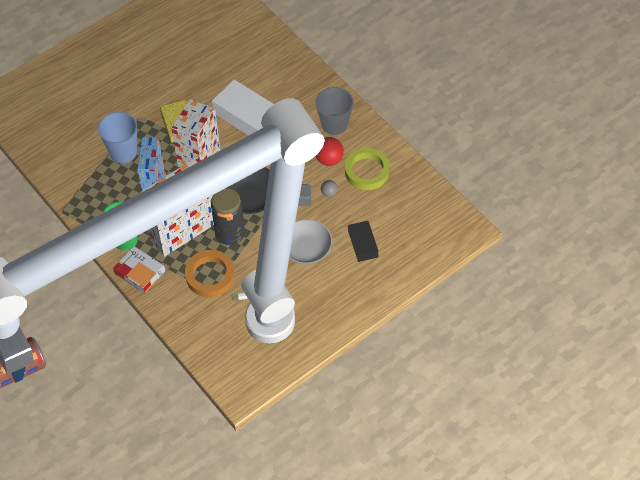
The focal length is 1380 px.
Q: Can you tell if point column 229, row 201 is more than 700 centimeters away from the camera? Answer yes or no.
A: No
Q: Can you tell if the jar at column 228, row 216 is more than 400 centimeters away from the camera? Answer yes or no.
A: No
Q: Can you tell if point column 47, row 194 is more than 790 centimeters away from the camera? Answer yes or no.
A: No
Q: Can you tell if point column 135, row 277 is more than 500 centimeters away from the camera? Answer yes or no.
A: No
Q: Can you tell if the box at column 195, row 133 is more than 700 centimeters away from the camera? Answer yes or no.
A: No
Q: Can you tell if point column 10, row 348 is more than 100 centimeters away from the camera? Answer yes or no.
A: Yes
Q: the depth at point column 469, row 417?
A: 382 centimeters
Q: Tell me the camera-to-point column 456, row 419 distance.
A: 382 centimeters
